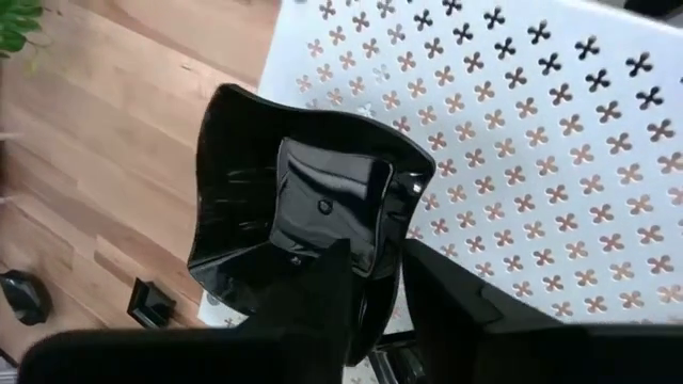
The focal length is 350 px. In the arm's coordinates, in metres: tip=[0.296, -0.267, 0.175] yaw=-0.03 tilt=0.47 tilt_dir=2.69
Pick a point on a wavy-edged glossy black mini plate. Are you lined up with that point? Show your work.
Wavy-edged glossy black mini plate: pixel (288, 213)
Going straight down, the gripper lands at: (389, 243)
Gap right in the picture ≈ -0.042 m
Gap up in the picture ≈ 0.005 m
Picture right, in the arm's axes = (cos(yaw), sin(yaw)) = (cos(-0.03), sin(-0.03)) = (1.000, -0.030)
Picture up, in the arm's axes = (-sin(yaw), cos(yaw)) = (0.030, 1.000)
Move = gap right × picture right + gap up × picture up = -0.042 × (1.000, -0.030) + 0.005 × (0.030, 1.000) = (-0.042, 0.006) m
New position = tip + move = (0.296, -0.267) + (-0.042, 0.006) = (0.254, -0.261) m
Length of the move = √((-0.042)² + 0.006²) = 0.042 m
Lined up (within 0.02 m)? 0.042 ≥ 0.02, so no
